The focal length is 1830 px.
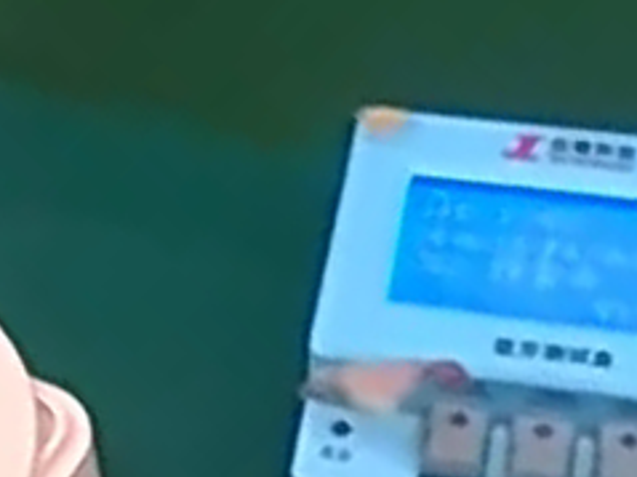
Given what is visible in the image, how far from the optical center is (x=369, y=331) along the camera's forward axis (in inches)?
15.58

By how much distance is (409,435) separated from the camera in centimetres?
39.4

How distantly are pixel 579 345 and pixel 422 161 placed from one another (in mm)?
63

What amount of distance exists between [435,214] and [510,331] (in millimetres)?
39

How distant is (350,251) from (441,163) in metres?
0.036

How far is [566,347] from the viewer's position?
389mm

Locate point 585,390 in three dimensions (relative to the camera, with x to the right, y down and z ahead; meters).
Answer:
(0.055, 0.032, 0.386)

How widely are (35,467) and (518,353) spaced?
4.08 inches

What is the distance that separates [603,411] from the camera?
38.9 cm

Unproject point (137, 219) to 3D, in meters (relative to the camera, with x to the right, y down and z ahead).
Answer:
(-0.053, -0.006, 0.537)

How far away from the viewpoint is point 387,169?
0.426m

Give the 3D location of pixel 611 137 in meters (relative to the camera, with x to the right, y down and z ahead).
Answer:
(0.067, -0.023, 0.428)

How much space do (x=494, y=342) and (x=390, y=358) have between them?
2.3cm

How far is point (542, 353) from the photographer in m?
0.388

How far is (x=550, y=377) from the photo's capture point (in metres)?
0.386

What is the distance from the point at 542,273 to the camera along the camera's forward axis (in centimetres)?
40.7

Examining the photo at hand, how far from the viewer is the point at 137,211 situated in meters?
0.536
